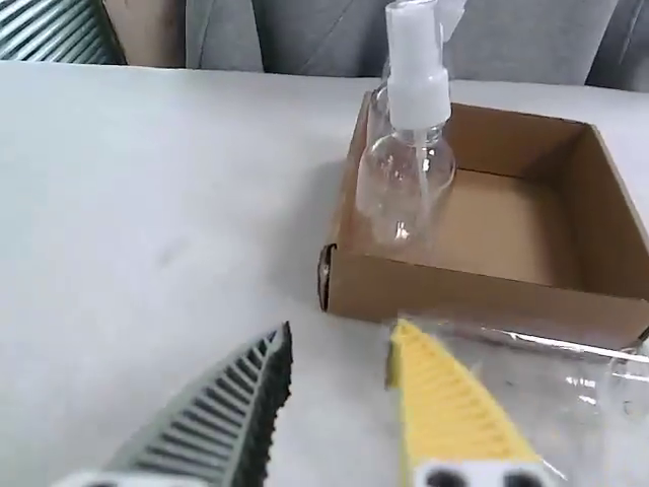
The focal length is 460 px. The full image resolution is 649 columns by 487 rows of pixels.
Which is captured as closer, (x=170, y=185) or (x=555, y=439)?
(x=555, y=439)

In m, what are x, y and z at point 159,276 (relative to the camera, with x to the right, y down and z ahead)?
(-0.107, 0.020, 0.295)

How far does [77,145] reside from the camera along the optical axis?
0.39 metres

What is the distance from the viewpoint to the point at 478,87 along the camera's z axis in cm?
50.1

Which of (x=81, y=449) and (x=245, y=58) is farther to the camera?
(x=245, y=58)

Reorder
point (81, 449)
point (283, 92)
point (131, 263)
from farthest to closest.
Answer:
point (283, 92), point (131, 263), point (81, 449)

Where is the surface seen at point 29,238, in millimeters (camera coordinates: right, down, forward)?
(-203, -5, 315)

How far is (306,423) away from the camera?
23.0 cm

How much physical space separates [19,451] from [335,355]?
16.0cm

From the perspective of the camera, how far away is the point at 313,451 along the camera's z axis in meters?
0.22

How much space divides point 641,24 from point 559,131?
9.95 inches

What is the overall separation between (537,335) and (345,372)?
0.11 m

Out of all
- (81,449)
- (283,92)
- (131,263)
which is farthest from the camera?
(283,92)

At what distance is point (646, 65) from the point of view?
0.49 m

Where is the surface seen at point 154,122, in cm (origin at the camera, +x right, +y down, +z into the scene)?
(-15.5, -11.2, 41.7)

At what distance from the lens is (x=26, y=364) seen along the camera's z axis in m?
0.25

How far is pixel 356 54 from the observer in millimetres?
515

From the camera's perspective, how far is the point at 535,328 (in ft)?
0.83

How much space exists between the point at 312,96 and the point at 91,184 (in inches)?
8.45

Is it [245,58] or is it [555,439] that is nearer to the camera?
[555,439]

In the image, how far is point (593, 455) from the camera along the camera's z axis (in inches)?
8.70

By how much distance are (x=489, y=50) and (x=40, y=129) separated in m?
0.45

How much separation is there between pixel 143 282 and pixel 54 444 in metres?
0.10
